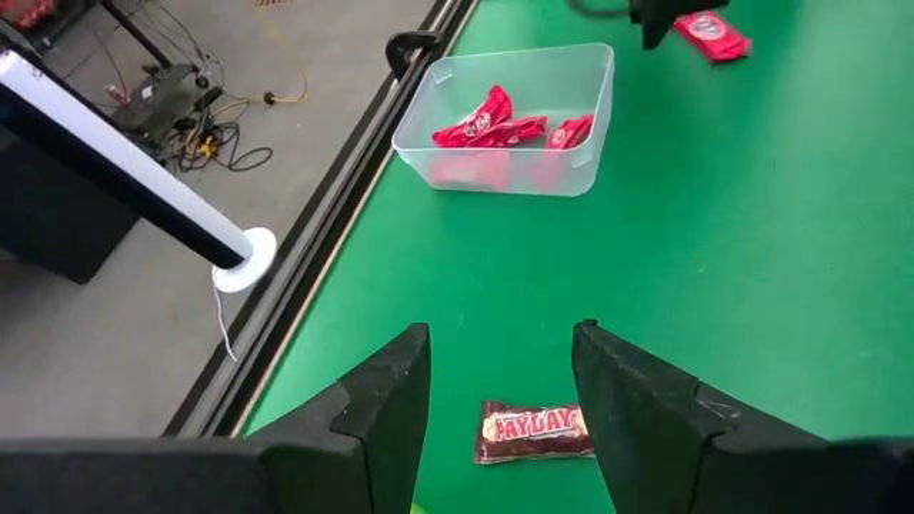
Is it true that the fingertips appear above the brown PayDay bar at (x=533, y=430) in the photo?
Yes.
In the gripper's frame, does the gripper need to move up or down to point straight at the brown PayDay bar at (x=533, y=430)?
Move the gripper down.
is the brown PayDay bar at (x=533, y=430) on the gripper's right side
yes
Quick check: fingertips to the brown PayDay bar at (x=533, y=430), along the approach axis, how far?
Roughly 14.2 cm ahead of the tips.
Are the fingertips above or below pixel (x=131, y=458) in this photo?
In the photo, the fingertips are above pixel (x=131, y=458).
